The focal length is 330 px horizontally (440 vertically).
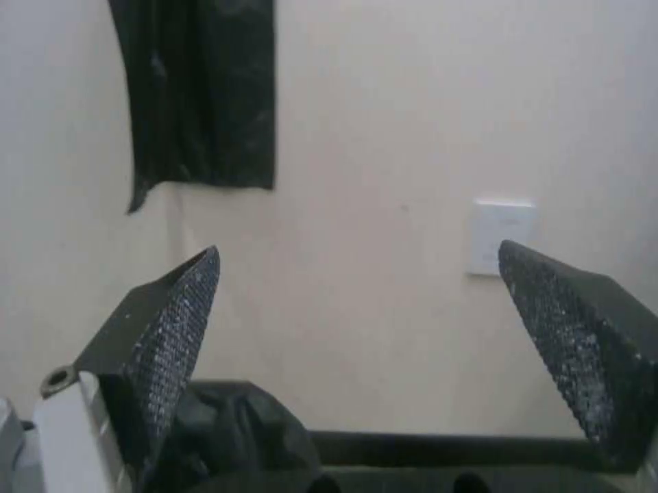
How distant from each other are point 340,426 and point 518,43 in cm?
55.1

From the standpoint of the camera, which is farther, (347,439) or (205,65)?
(347,439)

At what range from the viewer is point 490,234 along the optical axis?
1.677 feet

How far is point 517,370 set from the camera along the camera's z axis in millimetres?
580

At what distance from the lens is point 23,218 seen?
0.531m

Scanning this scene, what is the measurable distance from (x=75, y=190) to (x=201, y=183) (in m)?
0.202

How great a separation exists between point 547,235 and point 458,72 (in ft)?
0.781

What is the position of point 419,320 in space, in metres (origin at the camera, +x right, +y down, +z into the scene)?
(0.153, 0.095, 0.559)

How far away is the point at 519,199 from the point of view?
0.494 metres

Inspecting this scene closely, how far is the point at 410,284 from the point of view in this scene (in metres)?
0.542

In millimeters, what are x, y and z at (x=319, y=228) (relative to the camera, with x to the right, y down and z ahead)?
(-15, -21, 525)

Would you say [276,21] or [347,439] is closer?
[276,21]

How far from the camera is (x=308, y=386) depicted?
0.605 meters

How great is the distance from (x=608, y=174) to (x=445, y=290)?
0.869 feet

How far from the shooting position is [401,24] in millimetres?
437

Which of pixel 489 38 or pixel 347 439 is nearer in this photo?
pixel 489 38

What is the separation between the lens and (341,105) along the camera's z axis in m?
0.473

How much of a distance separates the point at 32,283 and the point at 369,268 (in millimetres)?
575

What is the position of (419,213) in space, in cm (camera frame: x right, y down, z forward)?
(13.9, -3.8, 51.0)

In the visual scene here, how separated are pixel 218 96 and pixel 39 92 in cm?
26.5

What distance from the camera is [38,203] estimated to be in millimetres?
524
